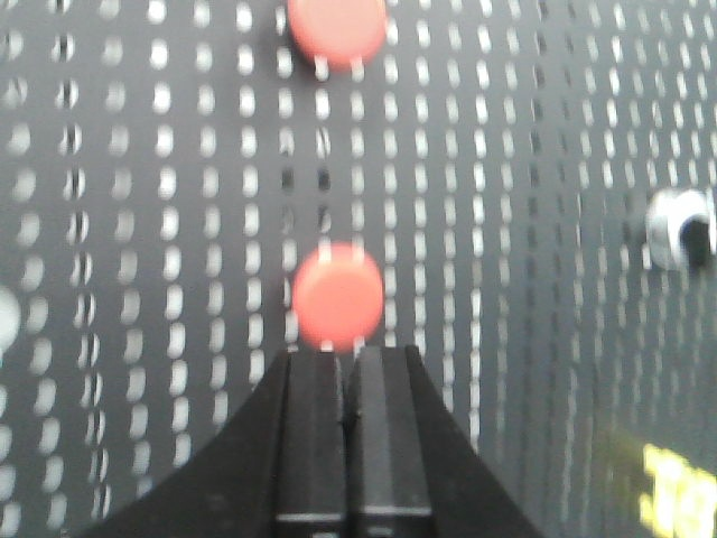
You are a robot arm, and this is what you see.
The real-world width of the round red plastic button located at (337, 299) is close to 3.8 cm.
In this image, the depth of the round red plastic button located at (337, 299) is roughly 22.7 cm.
